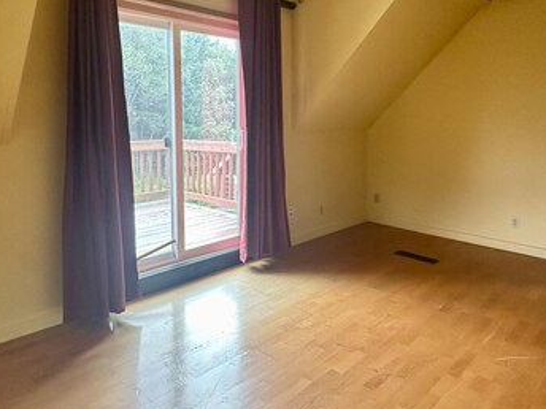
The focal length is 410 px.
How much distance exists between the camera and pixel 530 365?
2.21m

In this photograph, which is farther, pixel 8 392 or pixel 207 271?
pixel 207 271

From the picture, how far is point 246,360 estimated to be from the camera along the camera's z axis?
2.23m

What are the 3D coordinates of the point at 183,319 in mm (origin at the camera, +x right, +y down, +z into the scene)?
(-562, 692, 2644)

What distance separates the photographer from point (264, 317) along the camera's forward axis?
2.66 metres

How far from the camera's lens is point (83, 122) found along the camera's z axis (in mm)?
2247

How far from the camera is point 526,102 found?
351cm

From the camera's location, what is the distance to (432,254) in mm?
3783

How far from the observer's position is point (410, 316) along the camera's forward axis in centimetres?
269

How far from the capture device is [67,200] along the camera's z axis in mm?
2332

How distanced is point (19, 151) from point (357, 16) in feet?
8.30

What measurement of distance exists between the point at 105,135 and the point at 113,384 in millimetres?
1288

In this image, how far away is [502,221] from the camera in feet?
12.7

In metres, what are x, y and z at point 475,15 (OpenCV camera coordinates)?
(1.86, -1.76, 3.62)

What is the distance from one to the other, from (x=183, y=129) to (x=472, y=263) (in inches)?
103

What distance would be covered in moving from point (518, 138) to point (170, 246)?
3108mm

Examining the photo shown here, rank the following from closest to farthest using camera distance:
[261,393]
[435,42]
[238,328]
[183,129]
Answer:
[261,393], [238,328], [183,129], [435,42]

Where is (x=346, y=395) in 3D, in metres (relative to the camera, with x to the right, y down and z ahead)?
(0.33, 0.84, 1.98)

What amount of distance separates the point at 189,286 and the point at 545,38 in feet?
11.5

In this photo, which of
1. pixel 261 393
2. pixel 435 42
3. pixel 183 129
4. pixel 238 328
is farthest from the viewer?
pixel 435 42

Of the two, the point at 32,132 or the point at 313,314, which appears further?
the point at 313,314

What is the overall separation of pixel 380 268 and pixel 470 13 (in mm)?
2442
